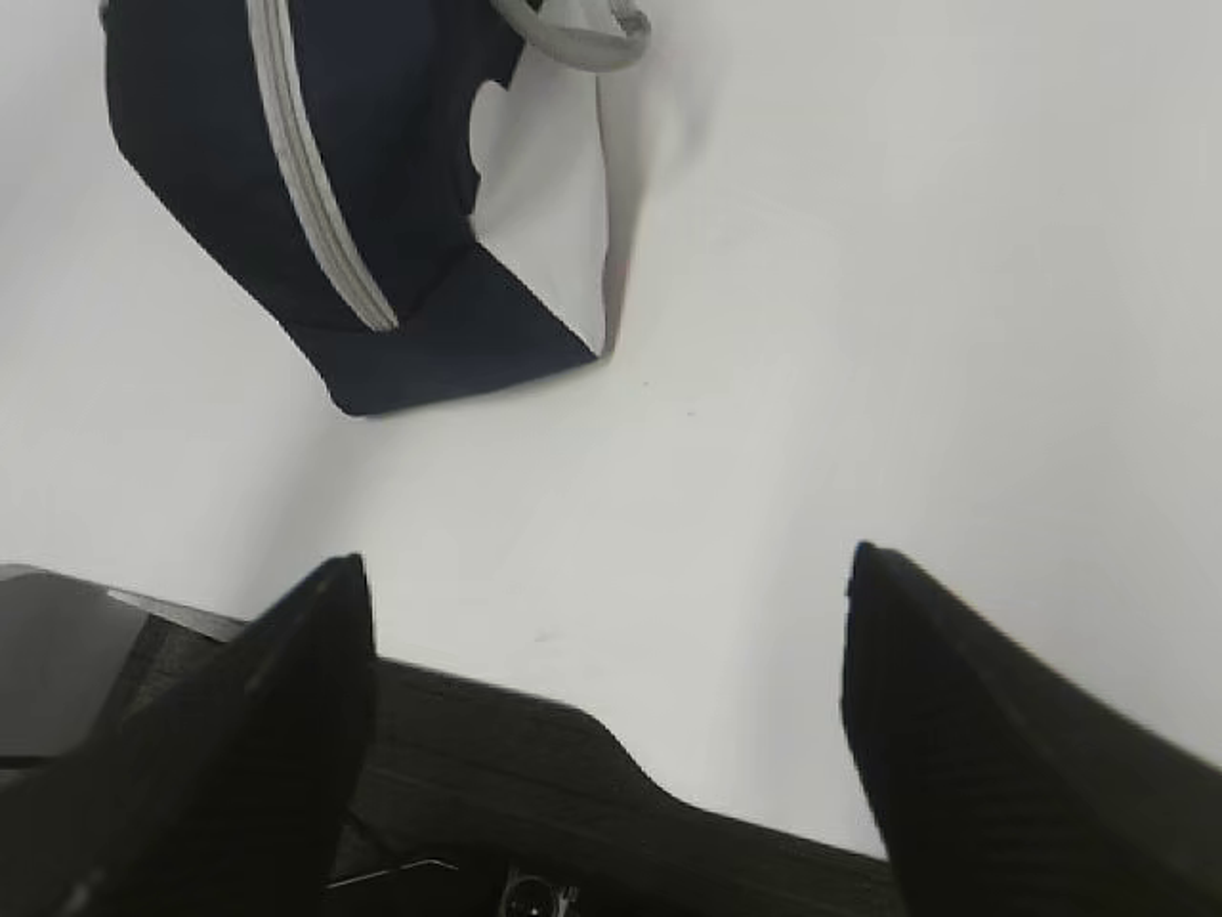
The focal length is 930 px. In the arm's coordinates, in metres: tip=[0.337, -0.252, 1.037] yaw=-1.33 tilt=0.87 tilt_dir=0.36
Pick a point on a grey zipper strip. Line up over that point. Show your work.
Grey zipper strip: pixel (298, 157)
Where the gripper would land: (689, 779)
Offset right in the picture ≈ -0.113 m
Offset up in the picture ≈ 0.184 m
Picture right, in the arm's axes = (cos(yaw), sin(yaw)) = (cos(-1.33), sin(-1.33)) = (0.238, -0.971)
Picture up, in the arm's axes = (-sin(yaw), cos(yaw)) = (0.971, 0.238)
Move = offset right × picture right + offset up × picture up = -0.113 × (0.238, -0.971) + 0.184 × (0.971, 0.238) = (0.152, 0.154) m
Goal = tip + move = (0.337, -0.252) + (0.152, 0.154) = (0.489, -0.098) m
Distance to move = √(0.152² + 0.154²) = 0.216 m
Lined up before moving (within 0.02 m)? 0.216 ≥ 0.02, so no
